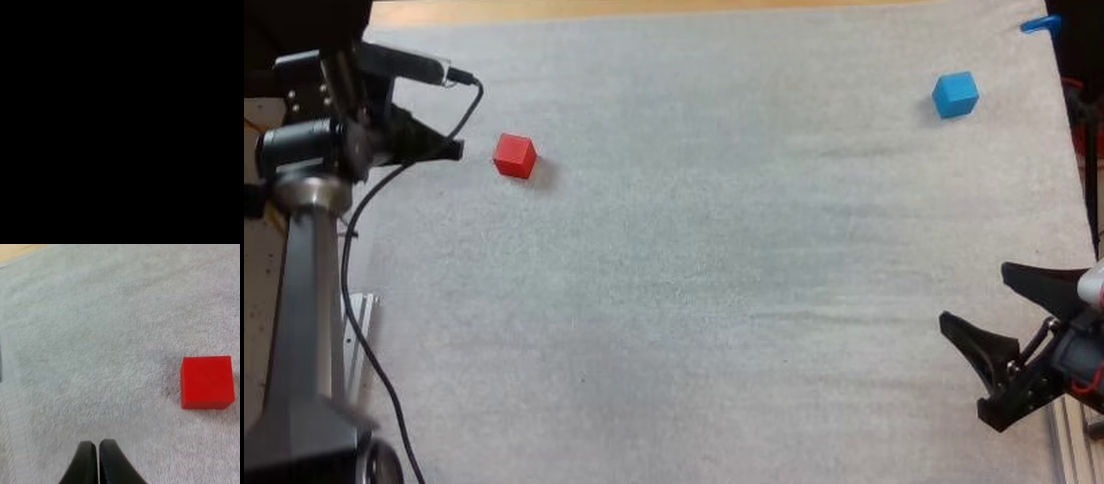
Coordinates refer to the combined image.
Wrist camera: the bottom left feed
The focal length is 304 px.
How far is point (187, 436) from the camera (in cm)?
27.4
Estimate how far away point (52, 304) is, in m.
0.35
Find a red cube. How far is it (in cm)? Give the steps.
Position in the image: (206, 382)
Opposite edges: (207, 356), (208, 409)
Size in the image = √((208 − 207)² + (409 − 356)²) = 53 px
Physical size ≈ 4.7 cm
Distance from the camera = focal length × physical size ÷ size in the image = 304 × 4.7 ÷ 53 = 27.0 cm
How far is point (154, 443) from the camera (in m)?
0.28
